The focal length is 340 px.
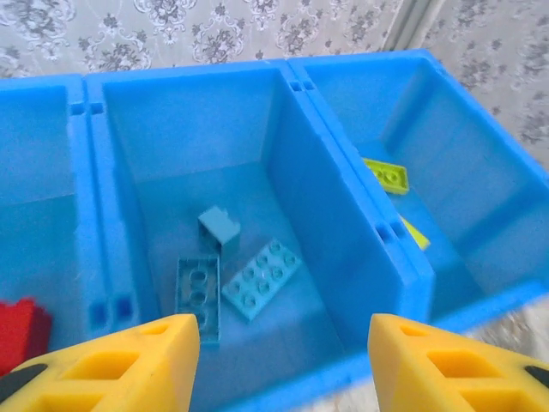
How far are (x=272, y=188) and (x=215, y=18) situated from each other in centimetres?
20.9

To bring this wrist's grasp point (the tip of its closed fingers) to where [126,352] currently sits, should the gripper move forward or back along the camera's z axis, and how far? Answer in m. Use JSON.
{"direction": "back", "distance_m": 0.023}

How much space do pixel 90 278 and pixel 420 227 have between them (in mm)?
298

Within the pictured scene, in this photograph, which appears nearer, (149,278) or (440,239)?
(149,278)

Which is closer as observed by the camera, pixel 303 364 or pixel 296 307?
pixel 303 364

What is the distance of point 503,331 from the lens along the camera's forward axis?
0.296m

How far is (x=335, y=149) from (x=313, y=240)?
8.1 cm

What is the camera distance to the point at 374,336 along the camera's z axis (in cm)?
8.8

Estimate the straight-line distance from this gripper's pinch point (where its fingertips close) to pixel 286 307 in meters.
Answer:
0.185

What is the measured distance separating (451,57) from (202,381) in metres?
0.540

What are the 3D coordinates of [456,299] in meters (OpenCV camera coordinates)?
(0.162, 0.085, 0.303)

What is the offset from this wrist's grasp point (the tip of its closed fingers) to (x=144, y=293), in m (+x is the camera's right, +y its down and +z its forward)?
(-0.075, 0.013, 0.091)

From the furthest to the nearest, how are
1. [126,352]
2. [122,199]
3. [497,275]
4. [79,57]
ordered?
[79,57], [497,275], [122,199], [126,352]

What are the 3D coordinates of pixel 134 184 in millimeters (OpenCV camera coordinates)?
(-128, -19, 296)

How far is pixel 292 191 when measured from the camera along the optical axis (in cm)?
29.3

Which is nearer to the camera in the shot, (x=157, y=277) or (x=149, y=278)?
(x=149, y=278)

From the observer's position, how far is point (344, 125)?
1.178 feet

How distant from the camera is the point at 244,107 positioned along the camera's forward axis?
0.289 m

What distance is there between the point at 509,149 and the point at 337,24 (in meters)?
0.314

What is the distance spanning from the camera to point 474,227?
30.7 cm

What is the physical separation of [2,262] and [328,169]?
0.257m

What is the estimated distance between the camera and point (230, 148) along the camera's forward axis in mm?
321

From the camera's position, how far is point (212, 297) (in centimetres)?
25.2

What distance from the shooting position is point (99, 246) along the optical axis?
16.3 cm

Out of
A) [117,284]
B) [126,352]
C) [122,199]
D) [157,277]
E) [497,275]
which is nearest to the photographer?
[126,352]

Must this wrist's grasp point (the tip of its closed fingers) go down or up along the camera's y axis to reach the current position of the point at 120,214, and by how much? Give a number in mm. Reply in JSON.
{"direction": "up", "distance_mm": 31}

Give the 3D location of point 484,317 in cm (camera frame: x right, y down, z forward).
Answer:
(14.9, 8.0, 24.2)
